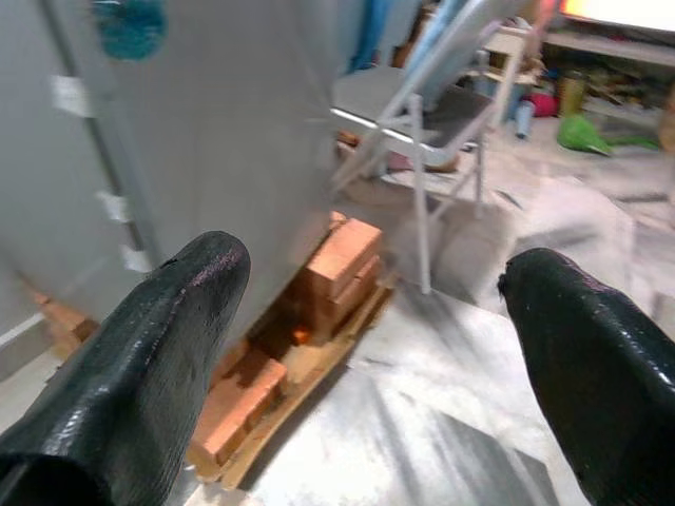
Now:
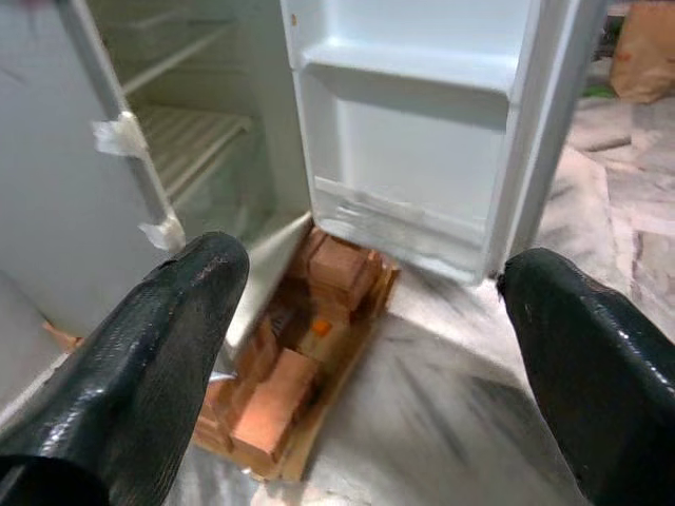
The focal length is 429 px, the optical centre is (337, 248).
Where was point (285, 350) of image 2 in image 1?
[255, 351]
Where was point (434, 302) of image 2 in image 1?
[423, 329]
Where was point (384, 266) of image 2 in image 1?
[378, 282]
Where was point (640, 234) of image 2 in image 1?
[660, 297]
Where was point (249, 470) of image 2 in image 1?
[193, 468]
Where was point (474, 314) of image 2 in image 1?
[461, 349]
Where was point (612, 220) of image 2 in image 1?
[631, 277]
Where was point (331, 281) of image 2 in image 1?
[316, 288]
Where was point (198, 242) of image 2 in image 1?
on the gripper
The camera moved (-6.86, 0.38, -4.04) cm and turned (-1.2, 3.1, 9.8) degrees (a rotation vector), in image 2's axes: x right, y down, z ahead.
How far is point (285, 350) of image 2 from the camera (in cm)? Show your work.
Same point in image 1: (255, 351)
Lens distortion: small
With the camera's turn undone = (255, 351) rotated by (1.2, -3.1, -9.8) degrees = (249, 357)
Shift in x = 249 - 285 = -36 px
Pixels from centre = 249 - 337 = -88 px
Depth = (focal length * move right - pixels from centre * move ahead) / shift = (429 * (-6.86) - (-88) * (-4.04)) / (-36) = (-2942.94 - 355.52) / (-36) = -3298.46 / (-36) = 91.6 cm
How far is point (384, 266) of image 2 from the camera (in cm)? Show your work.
Same point in image 1: (378, 282)
Lens distortion: small
With the camera's turn undone = (378, 282) rotated by (1.2, -3.1, -9.8) degrees = (359, 267)
Shift in x = 359 - 384 = -25 px
Pixels from centre = 359 - 337 = 22 px
Depth = (focal length * move right - pixels from centre * move ahead) / shift = (429 * (-6.86) - 22 * (-4.04)) / (-25) = (-2942.94 - (-88.88)) / (-25) = -2854.06 / (-25) = 114.2 cm
